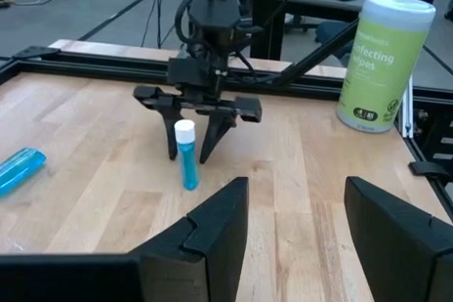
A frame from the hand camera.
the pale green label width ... 3.9in
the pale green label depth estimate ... 19.0in
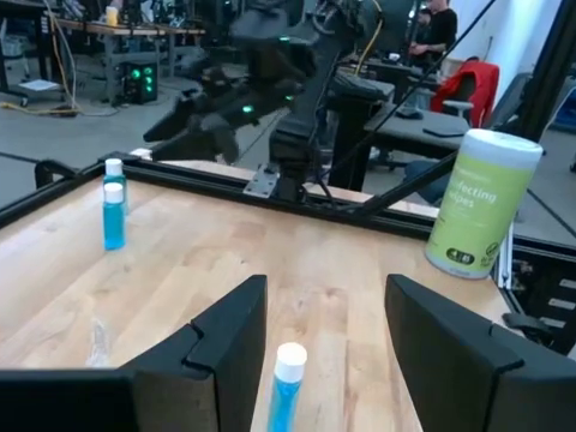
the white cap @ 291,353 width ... 0.9in
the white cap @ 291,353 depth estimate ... 11.7in
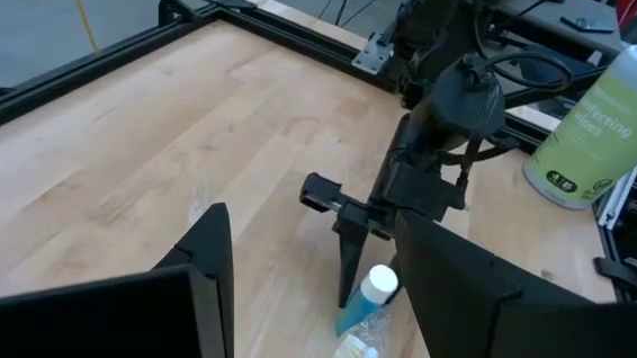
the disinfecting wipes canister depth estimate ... 18.4in
